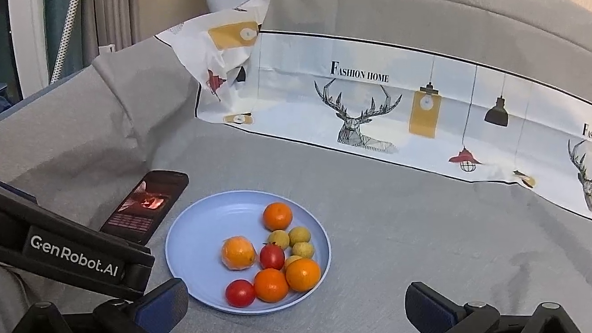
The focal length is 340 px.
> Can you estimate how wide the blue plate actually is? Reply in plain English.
Close to 19.4cm.
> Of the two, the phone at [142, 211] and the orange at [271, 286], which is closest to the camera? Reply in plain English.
Looks like the orange.
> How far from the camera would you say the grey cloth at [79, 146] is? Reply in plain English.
It's 35.2cm away.
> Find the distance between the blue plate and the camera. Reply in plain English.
41.2cm.
